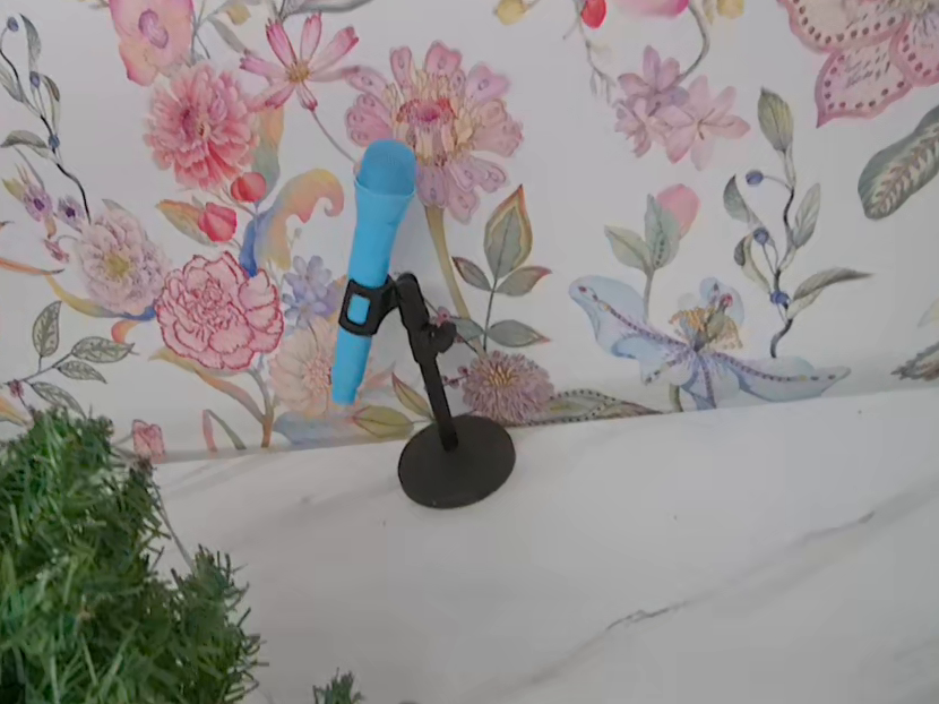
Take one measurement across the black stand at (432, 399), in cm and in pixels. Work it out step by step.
Real span ≈ 19.9 cm
Edges: (388, 283), (472, 502)
Span in pixels = sqrt((472 - 388)^2 + (502 - 283)^2) = 235 px
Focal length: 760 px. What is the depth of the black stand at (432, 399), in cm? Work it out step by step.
Distance = focal length * real span / span in pixels = 760 * 19.9 / 235 = 64.4 cm
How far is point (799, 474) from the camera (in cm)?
59.0
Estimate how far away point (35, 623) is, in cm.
24.6
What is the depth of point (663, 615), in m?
0.53
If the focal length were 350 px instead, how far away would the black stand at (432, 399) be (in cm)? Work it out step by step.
Distance = focal length * real span / span in pixels = 350 * 19.9 / 235 = 29.6 cm
